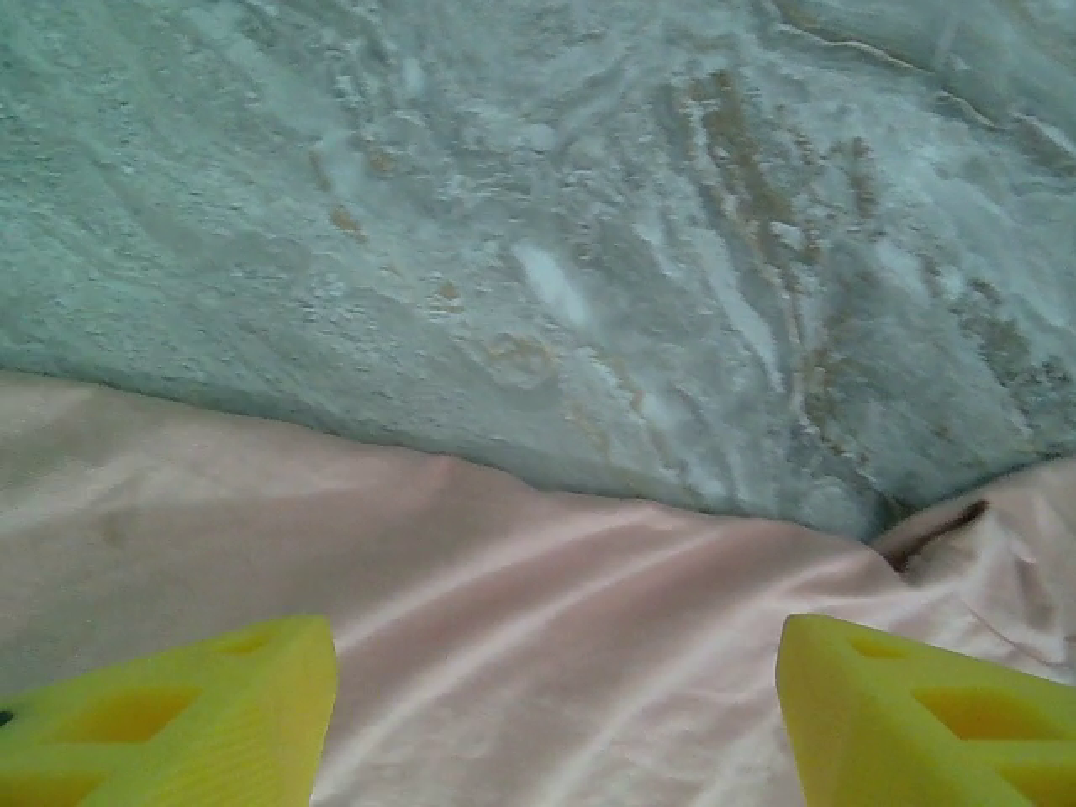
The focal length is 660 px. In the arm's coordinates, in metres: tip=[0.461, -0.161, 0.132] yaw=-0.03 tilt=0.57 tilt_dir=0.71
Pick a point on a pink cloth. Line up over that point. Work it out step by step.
Pink cloth: pixel (555, 622)
Where the gripper would land: (393, 500)
Error right in the image ~ 0.052 m
Error up in the image ~ -0.047 m
Image right, in the arm's axes = (cos(yaw), sin(yaw)) = (cos(-0.03), sin(-0.03)) = (1.000, -0.030)
Image up, in the arm's axes = (-sin(yaw), cos(yaw)) = (0.030, 1.000)
Move = error right * image right + error up * image up = 0.052 * (1.000, -0.030) + (-0.047) * (0.030, 1.000) = (0.051, -0.049) m
New position = tip + move = (0.461, -0.161) + (0.051, -0.049) = (0.512, -0.210) m
Distance to move = sqrt(0.051**2 + (-0.049)**2) = 0.071 m
Lined up already (within 0.02 m)? 0.071 >= 0.02, so no
